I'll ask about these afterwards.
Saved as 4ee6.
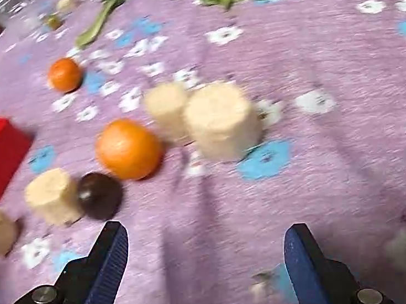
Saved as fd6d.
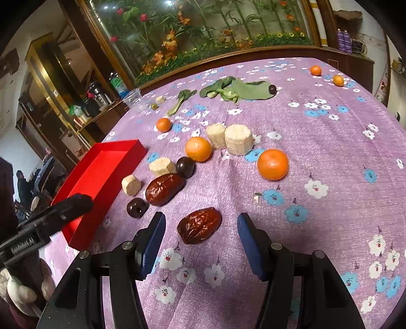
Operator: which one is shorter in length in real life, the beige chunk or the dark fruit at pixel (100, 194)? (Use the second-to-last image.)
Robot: dark fruit
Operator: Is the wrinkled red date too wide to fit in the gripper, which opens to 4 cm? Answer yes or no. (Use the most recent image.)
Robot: no
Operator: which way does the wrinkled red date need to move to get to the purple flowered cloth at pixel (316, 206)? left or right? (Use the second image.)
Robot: right
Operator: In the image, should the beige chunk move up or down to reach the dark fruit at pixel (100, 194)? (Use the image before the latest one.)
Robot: down
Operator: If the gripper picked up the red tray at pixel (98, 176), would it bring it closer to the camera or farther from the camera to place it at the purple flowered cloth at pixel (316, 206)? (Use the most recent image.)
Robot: closer
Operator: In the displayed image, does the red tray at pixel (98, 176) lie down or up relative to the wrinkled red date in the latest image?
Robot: up
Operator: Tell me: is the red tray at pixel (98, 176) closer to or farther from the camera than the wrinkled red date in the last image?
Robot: farther
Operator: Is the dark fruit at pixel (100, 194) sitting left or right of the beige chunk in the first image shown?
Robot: left
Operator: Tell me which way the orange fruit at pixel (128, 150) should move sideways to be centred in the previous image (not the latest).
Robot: right
